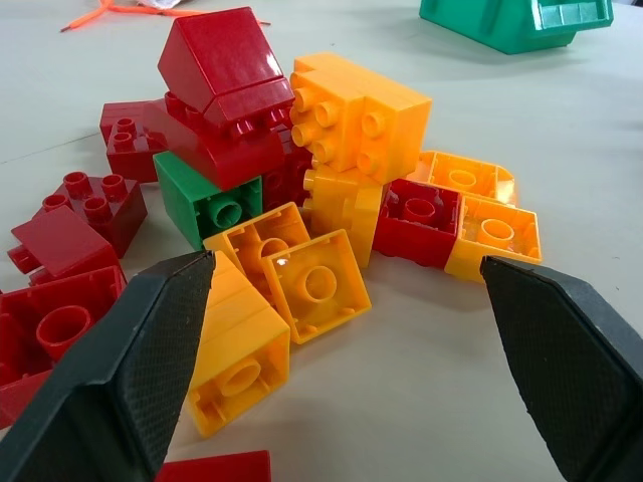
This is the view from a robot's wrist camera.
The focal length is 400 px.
Comparing how far pixel (532,323) and pixel (197,103) are from the camera, the nearer is pixel (532,323).
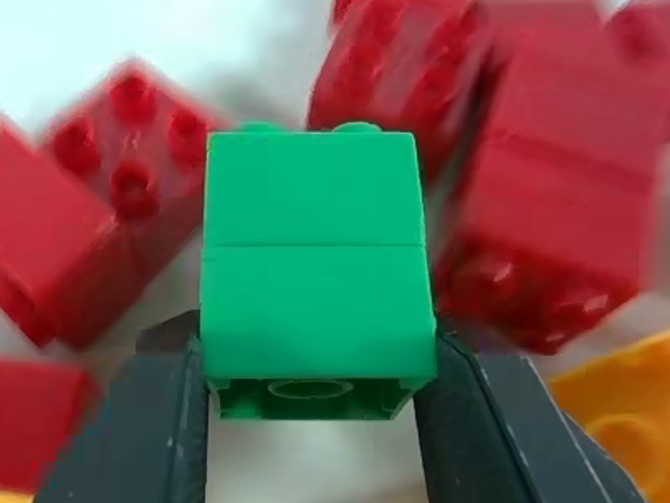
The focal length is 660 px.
Comparing how far pixel (55,191) and the green block at (315,273) are from the camera, the nearer is the green block at (315,273).
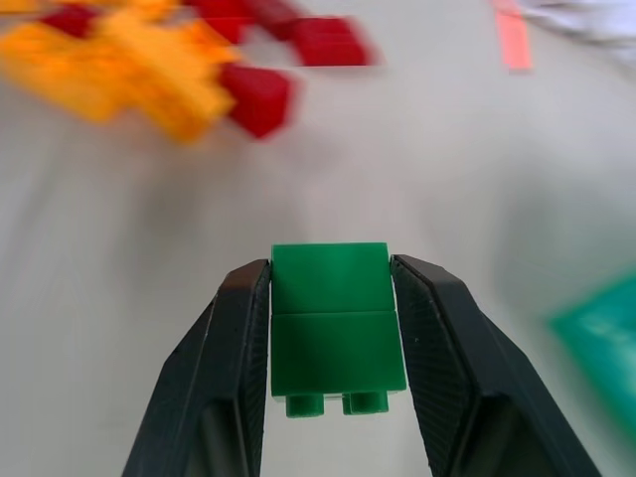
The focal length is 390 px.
Comparing how far pixel (569,33) and pixel (355,332) are from the camera, the nearer is pixel (355,332).
